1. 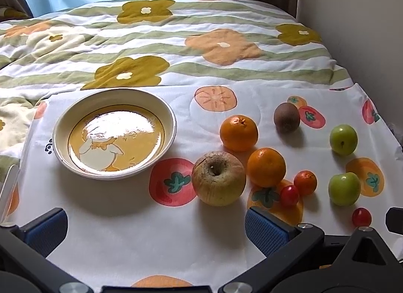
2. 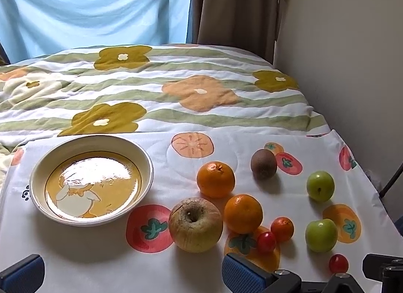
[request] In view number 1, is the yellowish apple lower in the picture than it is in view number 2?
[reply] no
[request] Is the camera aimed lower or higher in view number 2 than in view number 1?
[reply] higher
